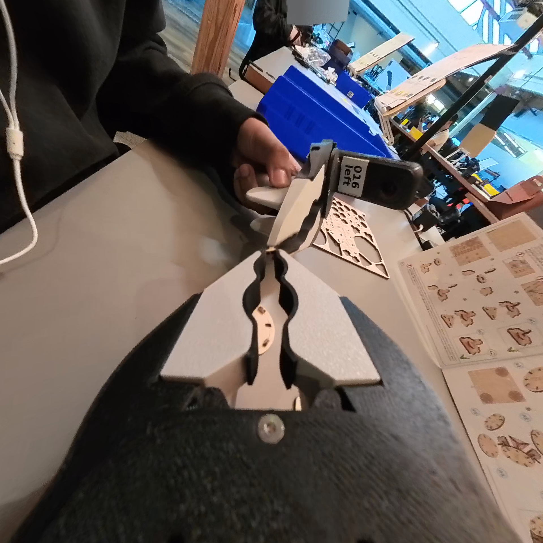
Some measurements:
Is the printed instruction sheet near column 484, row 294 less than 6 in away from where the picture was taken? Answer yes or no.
No.
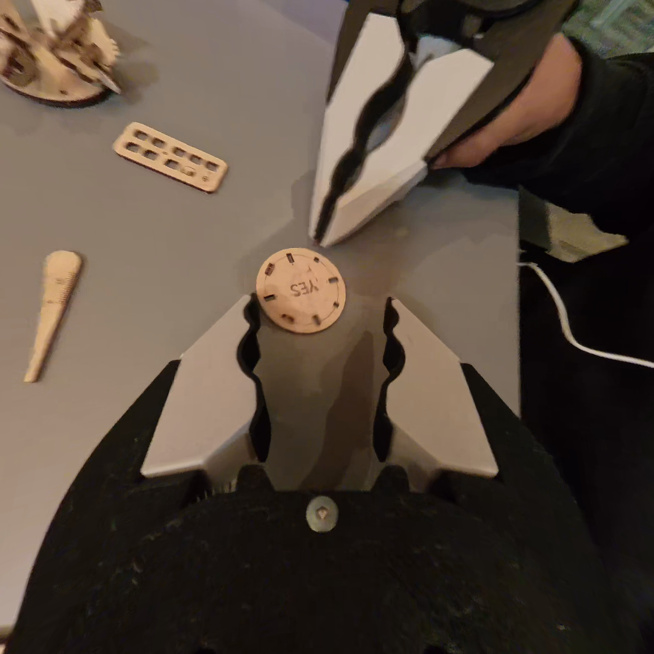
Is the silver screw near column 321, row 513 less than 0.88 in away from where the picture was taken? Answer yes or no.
No.
